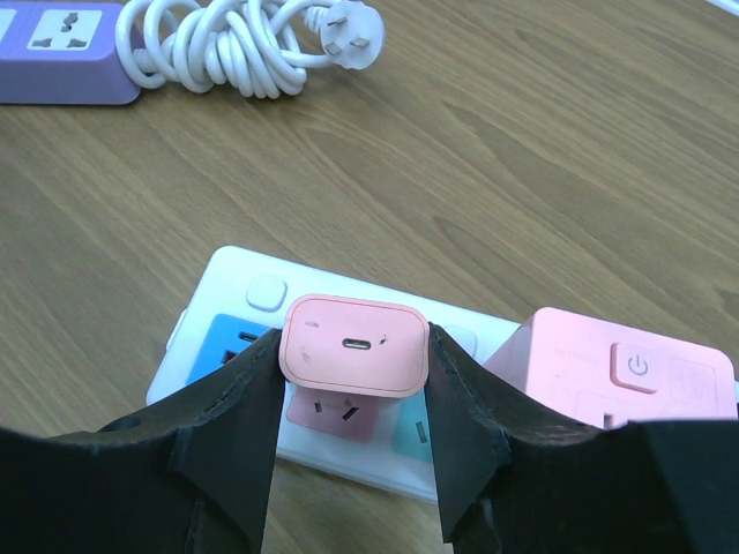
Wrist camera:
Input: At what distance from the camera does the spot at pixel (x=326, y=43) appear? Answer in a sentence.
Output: By my estimate, the spot at pixel (x=326, y=43) is 25.0 cm from the camera.
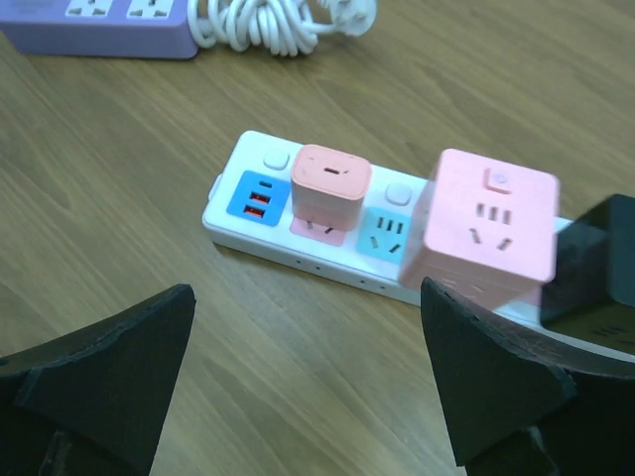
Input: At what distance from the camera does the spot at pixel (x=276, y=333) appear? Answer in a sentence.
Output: By my estimate, the spot at pixel (x=276, y=333) is 24.6 cm from the camera.
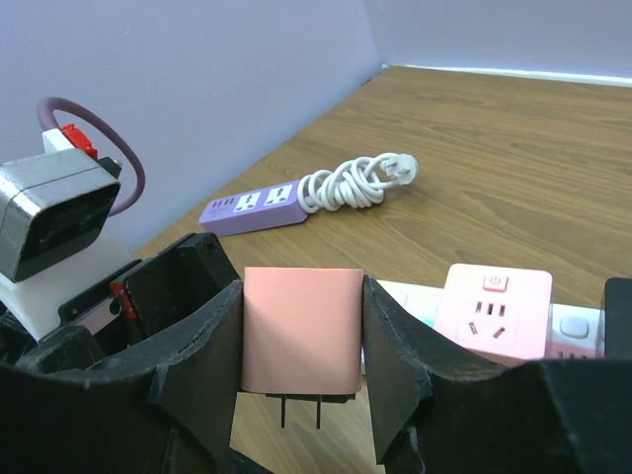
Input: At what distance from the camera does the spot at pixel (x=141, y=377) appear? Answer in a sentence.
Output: By my estimate, the spot at pixel (x=141, y=377) is 6.3 cm from the camera.
